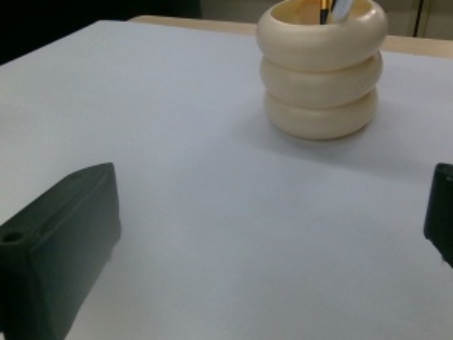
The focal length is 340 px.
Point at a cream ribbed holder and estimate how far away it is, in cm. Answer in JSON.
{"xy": [320, 64], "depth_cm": 24.2}
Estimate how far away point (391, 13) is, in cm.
139.7
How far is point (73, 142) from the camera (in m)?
0.34
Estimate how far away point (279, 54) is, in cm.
25.5
